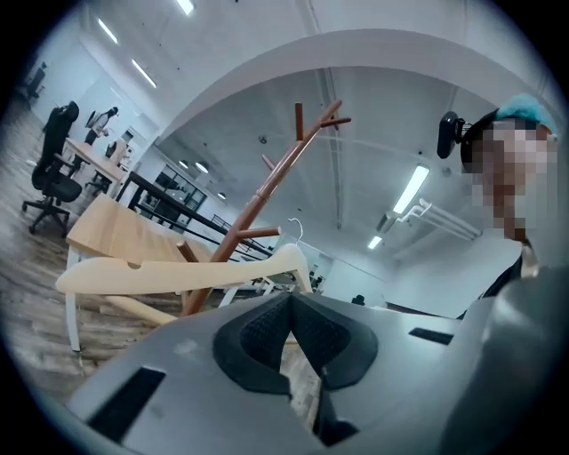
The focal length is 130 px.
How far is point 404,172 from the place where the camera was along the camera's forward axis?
72.96 inches

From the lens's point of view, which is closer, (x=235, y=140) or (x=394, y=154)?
(x=394, y=154)

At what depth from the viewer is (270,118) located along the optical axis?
7.531 ft

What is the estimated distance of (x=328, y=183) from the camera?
331.2cm

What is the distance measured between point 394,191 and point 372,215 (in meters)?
1.21

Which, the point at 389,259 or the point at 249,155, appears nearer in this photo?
the point at 249,155

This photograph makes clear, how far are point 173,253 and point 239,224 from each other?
83.0cm

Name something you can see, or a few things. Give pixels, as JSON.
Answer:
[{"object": "hanger", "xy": [179, 272]}]

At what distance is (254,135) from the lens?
2.91m

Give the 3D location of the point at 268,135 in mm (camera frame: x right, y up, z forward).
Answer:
(-415, 2115, 2738)

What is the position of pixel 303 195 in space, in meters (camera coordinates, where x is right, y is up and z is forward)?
(0.564, 1.054, 4.459)

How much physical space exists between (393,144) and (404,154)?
24.8 centimetres

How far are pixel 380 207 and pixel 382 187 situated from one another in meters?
0.73

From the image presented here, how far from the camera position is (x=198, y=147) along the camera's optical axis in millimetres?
4328

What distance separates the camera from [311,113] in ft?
6.06

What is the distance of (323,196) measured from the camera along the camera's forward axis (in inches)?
156.32

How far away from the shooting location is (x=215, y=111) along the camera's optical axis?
252.0 centimetres

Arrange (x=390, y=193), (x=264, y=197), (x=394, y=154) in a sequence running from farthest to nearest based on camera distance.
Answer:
(x=390, y=193), (x=394, y=154), (x=264, y=197)
